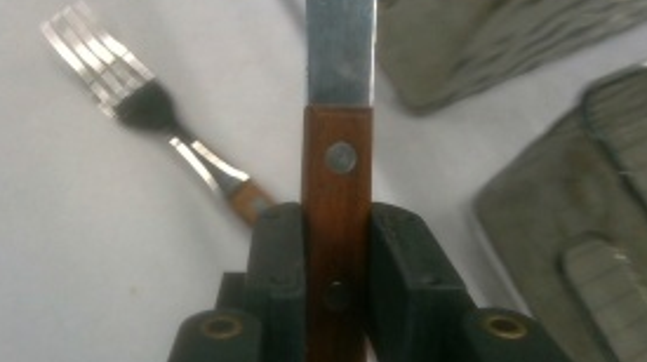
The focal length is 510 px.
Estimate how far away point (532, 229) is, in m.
0.172
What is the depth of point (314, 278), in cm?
8.9
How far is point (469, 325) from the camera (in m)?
0.067
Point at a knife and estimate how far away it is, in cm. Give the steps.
Location: (339, 217)
Opposite edges: (304, 208), (367, 210)
Size in pixels = sqrt((367 - 304)**2 + (210 - 208)**2) = 63 px
True size ~ 1.1 cm
Depth = focal length * true size / size in pixels = 510 * 1.1 / 63 = 8.9 cm
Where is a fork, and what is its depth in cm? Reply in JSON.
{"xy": [132, 95], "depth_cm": 21.5}
